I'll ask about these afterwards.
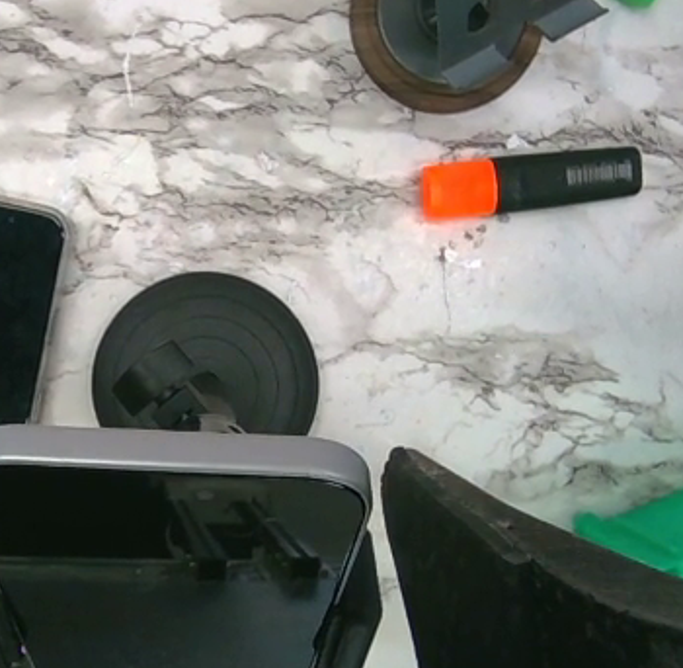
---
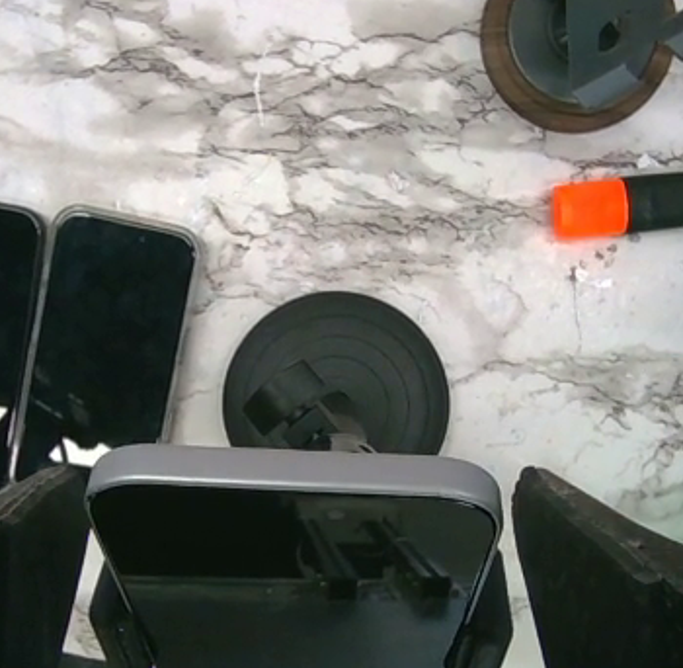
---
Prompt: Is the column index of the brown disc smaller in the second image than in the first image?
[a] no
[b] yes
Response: a

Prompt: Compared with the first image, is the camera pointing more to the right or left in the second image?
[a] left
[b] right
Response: a

